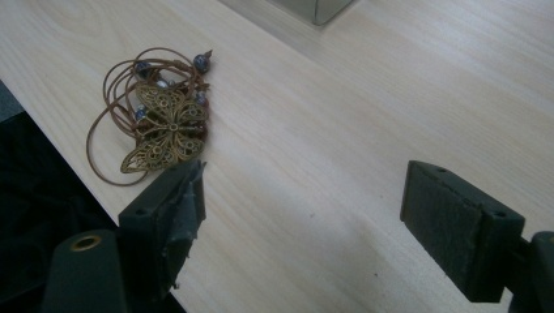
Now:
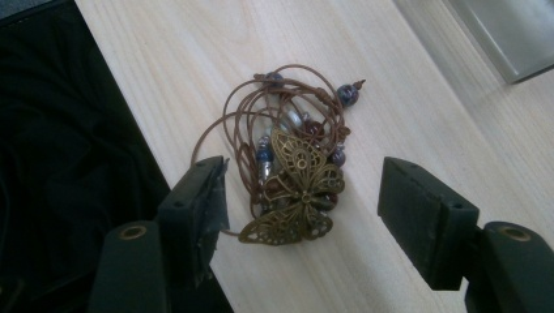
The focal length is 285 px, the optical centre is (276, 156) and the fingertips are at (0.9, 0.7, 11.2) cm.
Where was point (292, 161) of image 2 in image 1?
[155, 103]
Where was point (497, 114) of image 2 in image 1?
[319, 47]
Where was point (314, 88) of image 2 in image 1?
[171, 60]
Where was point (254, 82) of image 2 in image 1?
[121, 65]
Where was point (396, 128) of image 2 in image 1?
[247, 75]
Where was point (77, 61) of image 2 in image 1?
[19, 146]
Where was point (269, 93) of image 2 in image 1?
[137, 72]
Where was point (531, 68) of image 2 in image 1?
[328, 14]
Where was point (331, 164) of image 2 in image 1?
[190, 101]
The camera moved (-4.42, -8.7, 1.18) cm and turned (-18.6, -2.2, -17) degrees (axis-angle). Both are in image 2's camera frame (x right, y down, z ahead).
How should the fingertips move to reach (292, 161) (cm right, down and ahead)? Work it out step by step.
Match in image 1: (155, 103)
Lens distortion: small
Corrected for the turn = (155, 103) rotated by (18.6, 2.2, 17) degrees = (189, -38)
Disparity in y = -38 - 161 = -199 px
Pixels from centre = -38 - 156 = -194 px
Depth = (focal length · move down - pixels from centre · move ahead) / disparity = (285 · (-8.7) - (-194) · 1.18) / (-199) = (-2479.5 - (-228.92)) / (-199) = -2250.58 / (-199) = 11.3 cm
Right of the camera = (x - centre x) · depth / focal length = (292 - 276) · 11.3 / 285 = 0.6 cm
Down from the camera = (y - centre y) · depth / focal length = (161 - 156) · 11.3 / 285 = 0.2 cm
Offset = (right, down, depth) - fingertips = (0.6, 0.2, 11.3) - (0.9, 0.7, 11.2) = (-0.3, -0.5, 0.1) cm
Between the fingers? yes
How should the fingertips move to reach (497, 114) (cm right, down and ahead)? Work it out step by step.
Match in image 1: (319, 47)
Lens distortion: small
Corrected for the turn = (319, 47) rotated by (18.6, 2.2, 17) degrees = (392, -54)
Disparity in y = -54 - 114 = -168 px
Pixels from centre = -54 - 156 = -210 px
Depth = (focal length · move down - pixels from centre · move ahead) / disparity = (285 · (-8.7) - (-210) · 1.18) / (-168) = (-2479.5 - (-247.8)) / (-168) = -2231.7 / (-168) = 13.3 cm
Right of the camera = (x - centre x) · depth / focal length = (497 - 276) · 13.3 / 285 = 10.3 cm
Down from the camera = (y - centre y) · depth / focal length = (114 - 156) · 13.3 / 285 = -2.0 cm
Offset = (right, down, depth) - fingertips = (10.3, -2.0, 13.3) - (0.9, 0.7, 11.2) = (9.4, -2.7, 2.1) cm
Between the fingers? no
